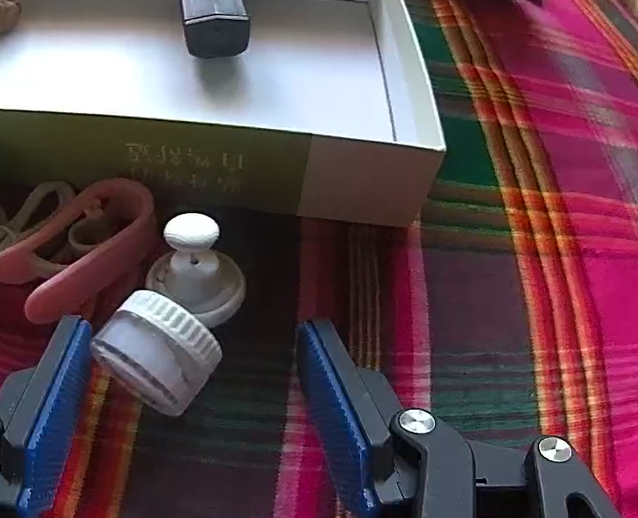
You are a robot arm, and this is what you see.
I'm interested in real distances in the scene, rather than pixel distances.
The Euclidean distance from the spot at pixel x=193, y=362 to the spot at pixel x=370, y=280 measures 6.3 cm.
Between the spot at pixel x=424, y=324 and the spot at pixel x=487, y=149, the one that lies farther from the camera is the spot at pixel x=487, y=149.
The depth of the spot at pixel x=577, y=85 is 22.9 cm.
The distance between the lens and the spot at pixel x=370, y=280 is 14.7 cm.
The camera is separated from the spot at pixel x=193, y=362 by 10.3 cm.
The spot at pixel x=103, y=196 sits 12.6 cm from the camera.
